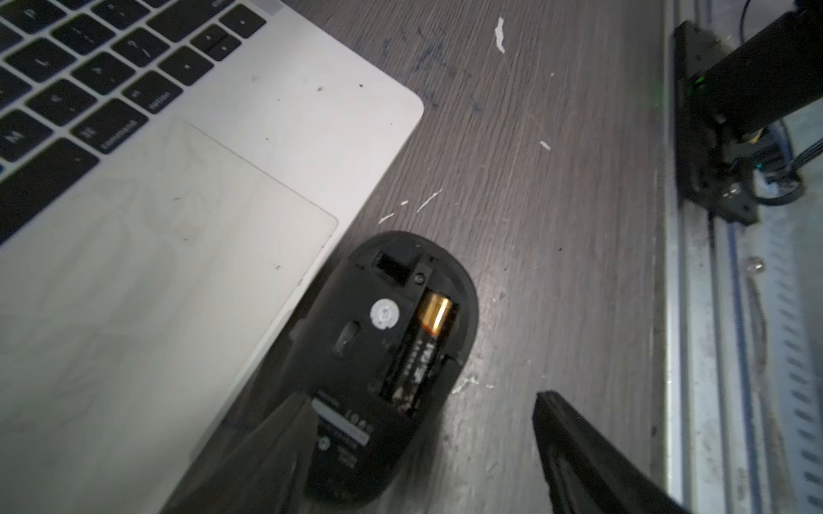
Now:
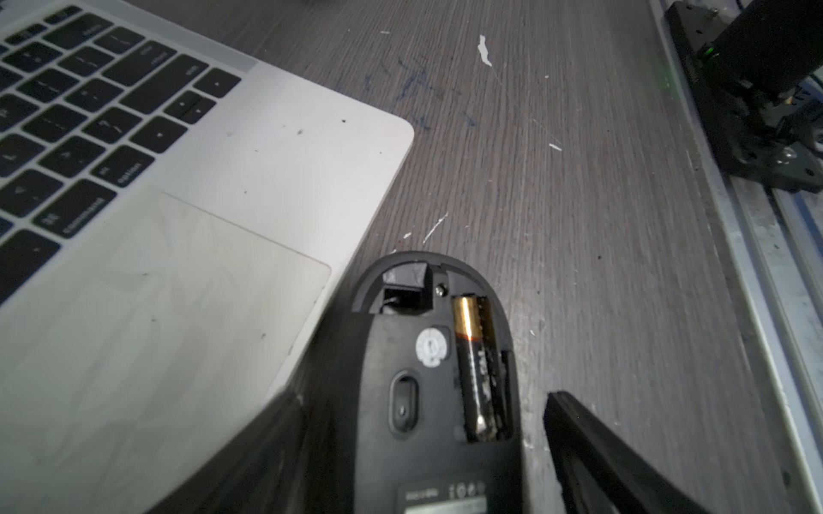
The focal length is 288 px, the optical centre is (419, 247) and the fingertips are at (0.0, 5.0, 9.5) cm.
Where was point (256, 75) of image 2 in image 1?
[281, 19]
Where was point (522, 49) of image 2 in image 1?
[536, 40]
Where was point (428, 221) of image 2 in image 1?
[424, 193]
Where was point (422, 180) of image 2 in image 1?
[423, 155]
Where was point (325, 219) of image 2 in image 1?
[337, 177]
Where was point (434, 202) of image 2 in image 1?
[432, 177]
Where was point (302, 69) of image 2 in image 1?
[324, 20]
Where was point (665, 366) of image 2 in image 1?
[590, 342]
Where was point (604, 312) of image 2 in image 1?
[554, 294]
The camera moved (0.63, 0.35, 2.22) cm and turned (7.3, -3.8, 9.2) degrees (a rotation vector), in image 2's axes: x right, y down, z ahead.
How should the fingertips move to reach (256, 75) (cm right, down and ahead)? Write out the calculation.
Match in image 1: (281, 19)
Lens distortion: small
Corrected for the turn = (281, 19) rotated by (-7.3, 3.8, -9.2) degrees = (286, 99)
Disparity in x = 286 - 256 = 30 px
Pixels from centre = 286 - 419 = -133 px
Depth = (focal length · move right - pixels from centre · move ahead) / disparity = (288 · 0.63 - (-133) · 2.22) / 30 = (181.44 - (-295.26)) / 30 = 476.7 / 30 = 15.9 cm
Right of the camera ≈ -9.0 cm
Down from the camera ≈ -8.9 cm
From the fingertips = (right, down, depth) - fingertips = (-9.0, -8.9, 15.9) - (0.0, 5.0, 9.5) = (-9.0, -13.9, 6.4) cm
Between the fingers? no
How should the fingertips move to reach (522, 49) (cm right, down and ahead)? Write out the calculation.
Match in image 1: (536, 40)
Lens distortion: small
Corrected for the turn = (536, 40) rotated by (-7.3, 3.8, -9.2) degrees = (518, 71)
Disparity in y = 71 - 49 = 22 px
Pixels from centre = 71 - 247 = -176 px
Depth = (focal length · move down - pixels from centre · move ahead) / disparity = (288 · 0.35 - (-176) · 2.22) / 22 = (100.8 - (-390.72)) / 22 = 491.52 / 22 = 22.3 cm
Right of the camera ≈ 8.0 cm
Down from the camera ≈ -14.4 cm
From the fingertips = (right, down, depth) - fingertips = (8.0, -14.4, 22.3) - (0.0, 5.0, 9.5) = (8.0, -19.4, 12.8) cm
Between the fingers? no
